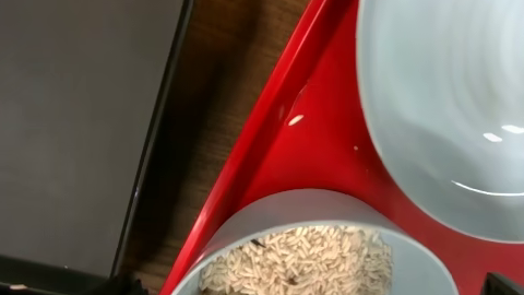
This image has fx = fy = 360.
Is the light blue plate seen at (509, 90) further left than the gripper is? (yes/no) No
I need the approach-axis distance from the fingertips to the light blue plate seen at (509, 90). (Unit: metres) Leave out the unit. 0.083
